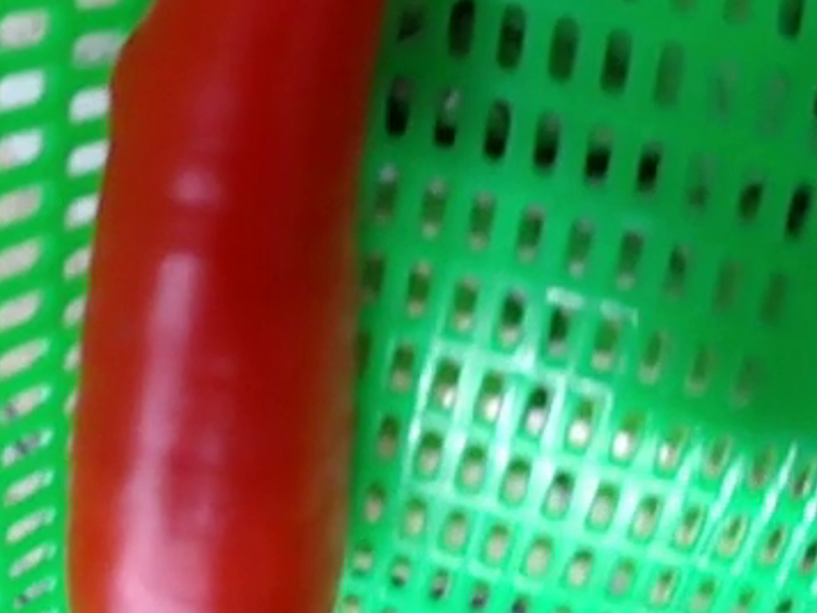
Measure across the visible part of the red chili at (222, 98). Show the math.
Actual size: about 3.1 cm
Edge pixels: (113, 86), (366, 115)
Size in the image = sqrt((366 - 113)^2 + (115 - 86)^2) = 255 px
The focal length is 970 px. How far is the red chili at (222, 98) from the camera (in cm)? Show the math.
Depth = focal length * actual size / size in the image = 970 * 3.1 / 255 = 11.8 cm
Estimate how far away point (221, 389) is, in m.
0.118
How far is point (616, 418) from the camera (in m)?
0.133
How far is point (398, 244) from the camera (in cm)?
13.7
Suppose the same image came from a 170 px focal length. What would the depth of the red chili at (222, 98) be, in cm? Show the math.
Depth = focal length * actual size / size in the image = 170 * 3.1 / 255 = 2.1 cm
